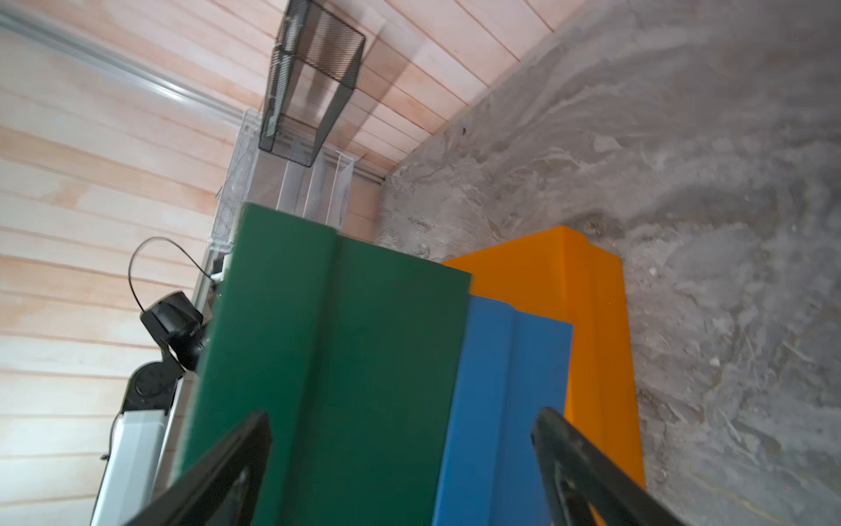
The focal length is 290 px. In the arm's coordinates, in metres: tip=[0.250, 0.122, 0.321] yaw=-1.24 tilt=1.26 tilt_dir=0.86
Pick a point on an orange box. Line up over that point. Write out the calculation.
Orange box: pixel (547, 272)
Spot straight below the gripper: (731, 434)
Offset right in the image ≈ -0.049 m
Offset up in the image ≈ 0.123 m
Image right, in the arm's axes = (cos(yaw), sin(yaw)) = (cos(-1.24), sin(-1.24)) = (0.325, -0.946)
Image up, in the arm's axes = (-sin(yaw), cos(yaw)) = (0.946, 0.325)
Move = offset right × image right + offset up × image up = -0.049 × (0.325, -0.946) + 0.123 × (0.946, 0.325) = (0.100, 0.086) m
Target = tip + move = (0.250, 0.122) + (0.100, 0.086) = (0.350, 0.208) m
Distance to move = √(0.100² + 0.086²) = 0.132 m
Lined up before the move (within 0.02 m)? 0.132 ≥ 0.02, so no
